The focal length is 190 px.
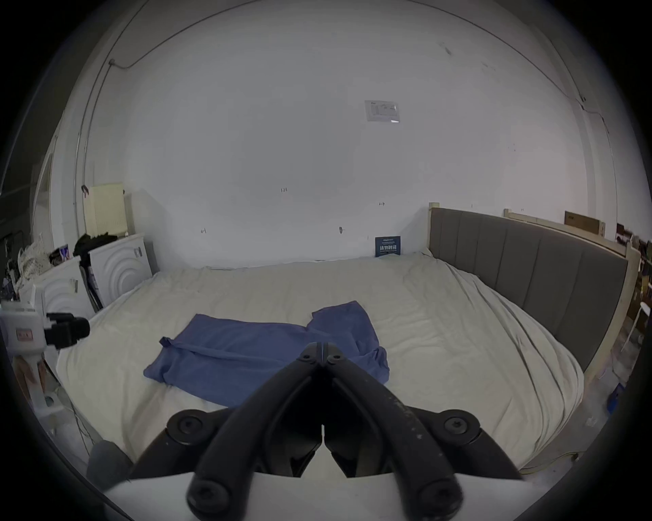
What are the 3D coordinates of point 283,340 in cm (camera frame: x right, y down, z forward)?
(-11.8, 22.0, 49.8)

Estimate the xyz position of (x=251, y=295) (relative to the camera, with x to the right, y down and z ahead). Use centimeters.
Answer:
(-31.6, 14.6, 77.0)

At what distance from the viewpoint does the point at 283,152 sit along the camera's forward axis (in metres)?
1.06

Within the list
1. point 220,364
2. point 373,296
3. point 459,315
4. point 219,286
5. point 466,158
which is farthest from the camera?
point 466,158

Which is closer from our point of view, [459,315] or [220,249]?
[459,315]

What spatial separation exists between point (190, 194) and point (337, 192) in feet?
3.47

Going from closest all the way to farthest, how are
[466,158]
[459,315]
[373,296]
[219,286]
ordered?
1. [459,315]
2. [373,296]
3. [219,286]
4. [466,158]

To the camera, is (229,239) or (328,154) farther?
(229,239)

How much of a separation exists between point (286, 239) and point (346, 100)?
3.323 ft

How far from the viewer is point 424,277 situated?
0.79 metres

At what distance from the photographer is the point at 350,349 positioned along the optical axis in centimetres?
42.9

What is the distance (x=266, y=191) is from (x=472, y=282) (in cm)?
121.3

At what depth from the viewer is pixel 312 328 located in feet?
1.72

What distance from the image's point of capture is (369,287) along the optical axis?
0.77 metres

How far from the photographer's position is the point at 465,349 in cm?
37.5

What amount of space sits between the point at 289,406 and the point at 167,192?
1.72 metres

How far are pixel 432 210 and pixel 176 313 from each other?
145.4 centimetres

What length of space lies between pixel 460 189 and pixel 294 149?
46.46 inches

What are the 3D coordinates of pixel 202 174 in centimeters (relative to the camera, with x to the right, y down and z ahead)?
(-86.7, -60.8, 108.6)

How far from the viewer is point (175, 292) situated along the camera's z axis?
803mm

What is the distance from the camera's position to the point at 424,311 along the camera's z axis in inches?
21.86

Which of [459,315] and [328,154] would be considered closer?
[459,315]

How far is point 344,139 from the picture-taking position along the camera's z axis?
3.424 feet
